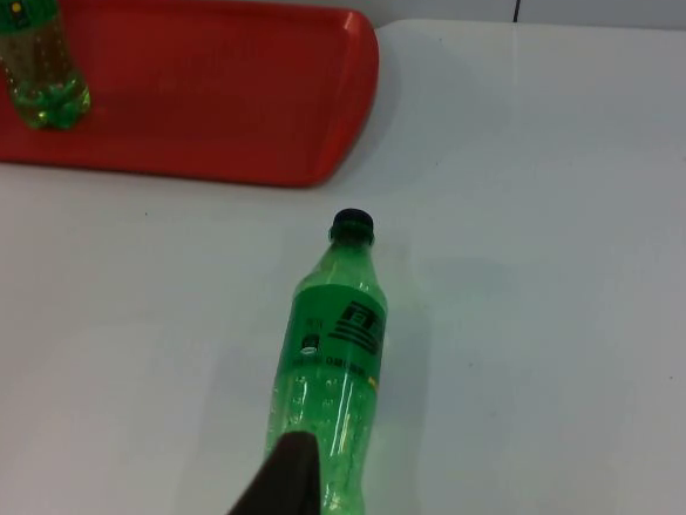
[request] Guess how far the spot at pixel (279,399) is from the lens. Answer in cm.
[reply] 39.2
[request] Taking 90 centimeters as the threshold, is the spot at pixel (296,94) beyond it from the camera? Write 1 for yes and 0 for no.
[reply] 0
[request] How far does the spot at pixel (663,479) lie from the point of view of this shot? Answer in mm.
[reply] 403
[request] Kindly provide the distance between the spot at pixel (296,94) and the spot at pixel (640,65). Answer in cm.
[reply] 32.4
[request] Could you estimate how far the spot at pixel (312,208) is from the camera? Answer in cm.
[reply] 55.8
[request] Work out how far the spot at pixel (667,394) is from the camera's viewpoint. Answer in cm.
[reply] 44.0
